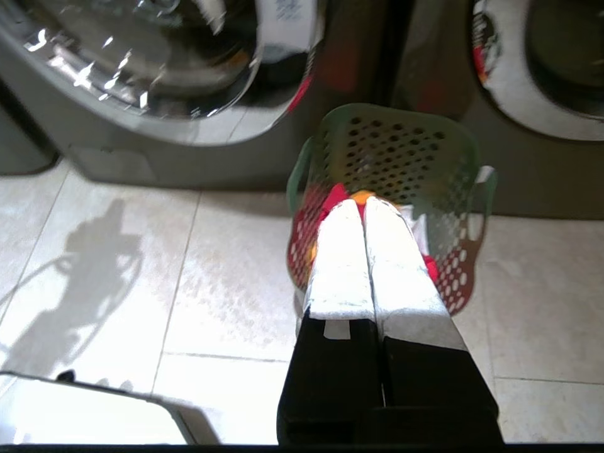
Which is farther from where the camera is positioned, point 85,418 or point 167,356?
point 167,356

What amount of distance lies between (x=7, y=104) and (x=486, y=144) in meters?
0.974

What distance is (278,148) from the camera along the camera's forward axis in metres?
0.878

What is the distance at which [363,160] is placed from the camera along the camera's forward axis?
85.9 centimetres

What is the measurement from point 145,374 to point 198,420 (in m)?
0.143

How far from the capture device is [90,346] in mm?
851

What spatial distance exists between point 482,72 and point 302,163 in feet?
1.060

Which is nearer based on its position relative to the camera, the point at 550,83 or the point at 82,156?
the point at 550,83

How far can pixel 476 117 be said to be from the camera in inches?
28.45

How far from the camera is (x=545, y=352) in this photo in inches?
32.75

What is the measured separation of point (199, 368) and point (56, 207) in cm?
52.9

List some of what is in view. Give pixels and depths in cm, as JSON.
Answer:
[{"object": "basket", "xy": [402, 139], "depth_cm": 78.7}]

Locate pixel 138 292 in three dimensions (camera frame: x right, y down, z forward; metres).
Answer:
(-0.356, 0.143, 0.907)

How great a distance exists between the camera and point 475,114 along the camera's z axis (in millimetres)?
715

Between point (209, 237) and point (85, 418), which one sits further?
point (209, 237)

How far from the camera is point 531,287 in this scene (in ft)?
2.954

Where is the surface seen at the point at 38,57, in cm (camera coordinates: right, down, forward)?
(-41.2, -26.5, 66.0)

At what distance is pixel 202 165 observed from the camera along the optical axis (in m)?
0.932
